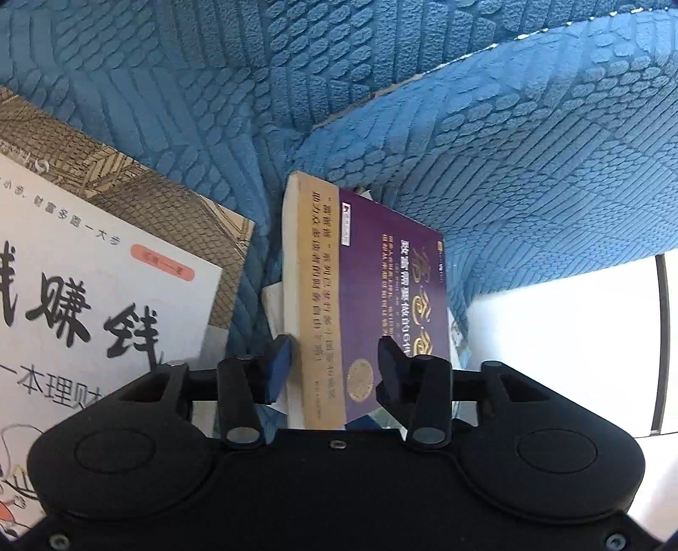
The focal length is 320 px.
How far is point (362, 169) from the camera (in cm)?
18.5
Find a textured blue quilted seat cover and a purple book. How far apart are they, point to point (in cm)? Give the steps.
Textured blue quilted seat cover: pixel (537, 148), depth ~ 15.0 cm
Purple book: pixel (363, 272), depth ~ 20.9 cm
Gap in the image plane ~ 12.5 cm
Depth gap = 20.9 - 15.0 = 5.9 cm
Total distance = sqrt(gap in the image plane**2 + depth gap**2) = sqrt(12.5**2 + 5.9**2) = 13.8 cm
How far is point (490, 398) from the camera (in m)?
0.074
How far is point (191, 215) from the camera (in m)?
0.128
